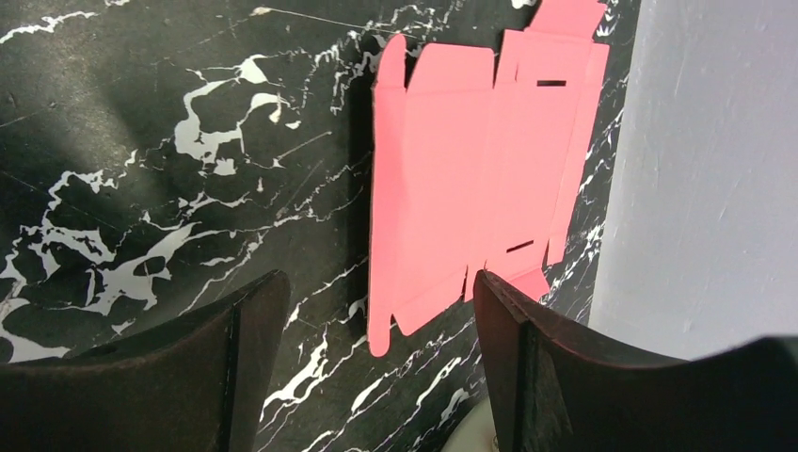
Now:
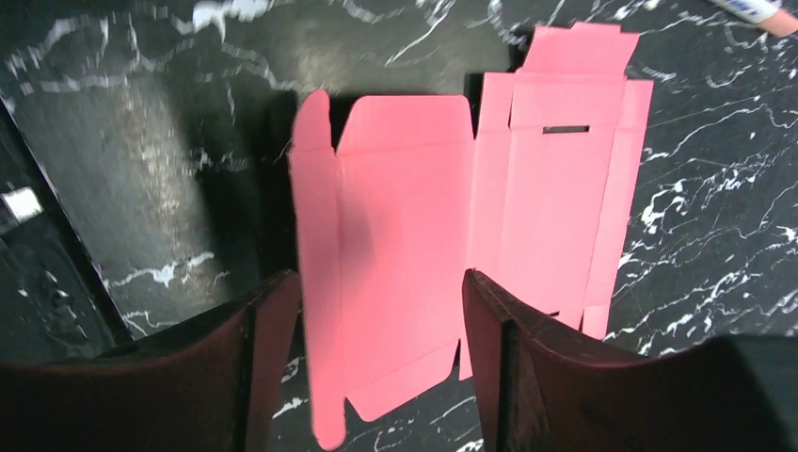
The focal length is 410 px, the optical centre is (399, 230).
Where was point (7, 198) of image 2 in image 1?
out of view
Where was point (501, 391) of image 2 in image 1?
on the gripper
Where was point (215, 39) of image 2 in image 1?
out of view
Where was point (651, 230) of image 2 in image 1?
[222, 169]
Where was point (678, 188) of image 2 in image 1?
[254, 76]
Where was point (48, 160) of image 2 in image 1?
out of view
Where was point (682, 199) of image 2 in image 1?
[277, 97]
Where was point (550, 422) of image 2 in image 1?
on the gripper
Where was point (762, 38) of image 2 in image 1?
out of view
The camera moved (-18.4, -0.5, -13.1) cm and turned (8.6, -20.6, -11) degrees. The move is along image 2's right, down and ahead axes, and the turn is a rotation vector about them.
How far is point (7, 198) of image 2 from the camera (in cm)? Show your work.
In image 1: out of view, so can't triangulate
Depth by eye: about 15.2 cm
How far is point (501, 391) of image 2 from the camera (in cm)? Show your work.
In image 1: it moves with the camera, so can't triangulate
Depth by eye: about 9.5 cm
